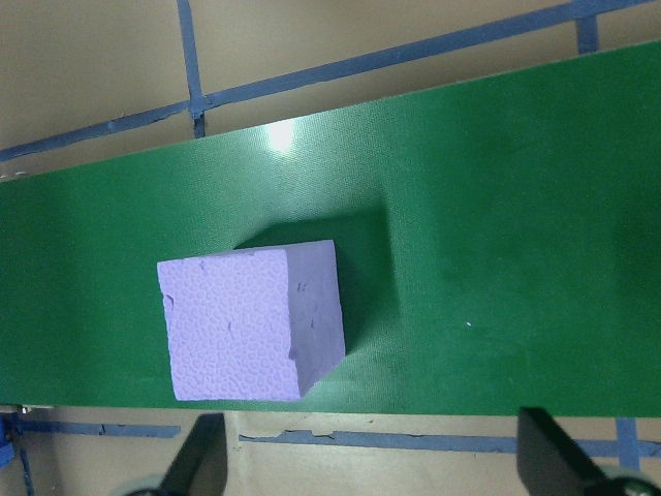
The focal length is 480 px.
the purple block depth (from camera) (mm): 180
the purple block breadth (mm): 79
